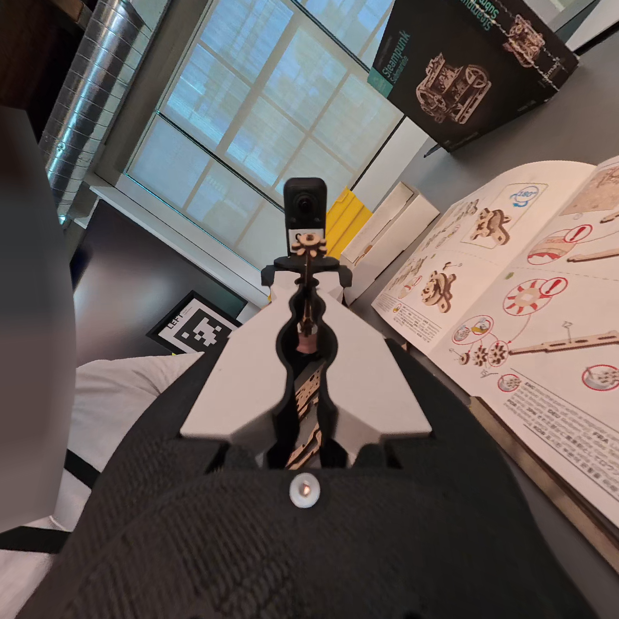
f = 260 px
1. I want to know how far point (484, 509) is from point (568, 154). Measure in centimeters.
Approximately 23.3cm
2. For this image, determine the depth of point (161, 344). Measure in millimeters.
Approximately 871mm
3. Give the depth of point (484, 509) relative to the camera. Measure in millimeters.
Approximately 51mm
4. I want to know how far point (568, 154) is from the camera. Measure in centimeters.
Approximately 17.3cm
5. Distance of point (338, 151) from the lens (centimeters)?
Approximately 274.5cm
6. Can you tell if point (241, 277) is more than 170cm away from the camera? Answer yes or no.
Yes
